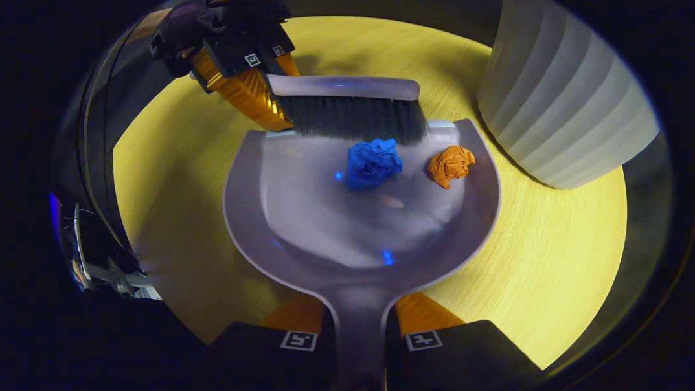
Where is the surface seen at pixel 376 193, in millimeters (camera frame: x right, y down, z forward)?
(24, -2, 167)

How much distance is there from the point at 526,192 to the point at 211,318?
398mm

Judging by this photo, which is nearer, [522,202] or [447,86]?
[522,202]

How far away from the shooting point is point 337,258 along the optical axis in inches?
5.95

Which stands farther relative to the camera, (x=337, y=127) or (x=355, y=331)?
(x=337, y=127)

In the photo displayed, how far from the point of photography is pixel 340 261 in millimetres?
150

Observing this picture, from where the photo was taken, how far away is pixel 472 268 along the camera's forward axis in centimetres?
15.3

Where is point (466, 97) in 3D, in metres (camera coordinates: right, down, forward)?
(0.168, -0.159, 0.229)

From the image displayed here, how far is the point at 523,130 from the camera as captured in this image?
13.7 cm

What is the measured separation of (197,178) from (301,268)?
0.209 metres

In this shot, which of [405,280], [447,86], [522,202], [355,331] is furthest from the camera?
[447,86]

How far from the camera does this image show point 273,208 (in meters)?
0.173

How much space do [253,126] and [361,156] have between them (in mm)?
174

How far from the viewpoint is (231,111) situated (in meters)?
0.271

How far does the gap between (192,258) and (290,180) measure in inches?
6.72

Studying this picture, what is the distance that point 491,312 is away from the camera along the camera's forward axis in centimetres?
13.1

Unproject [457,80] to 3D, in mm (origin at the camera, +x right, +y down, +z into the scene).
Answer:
(170, -205, 244)

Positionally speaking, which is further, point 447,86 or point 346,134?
point 447,86

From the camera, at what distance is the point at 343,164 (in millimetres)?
176

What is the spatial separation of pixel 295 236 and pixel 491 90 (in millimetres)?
256

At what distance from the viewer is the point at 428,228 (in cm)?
15.0

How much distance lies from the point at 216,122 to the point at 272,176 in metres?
0.202

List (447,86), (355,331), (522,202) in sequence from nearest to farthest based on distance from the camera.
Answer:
(355,331), (522,202), (447,86)
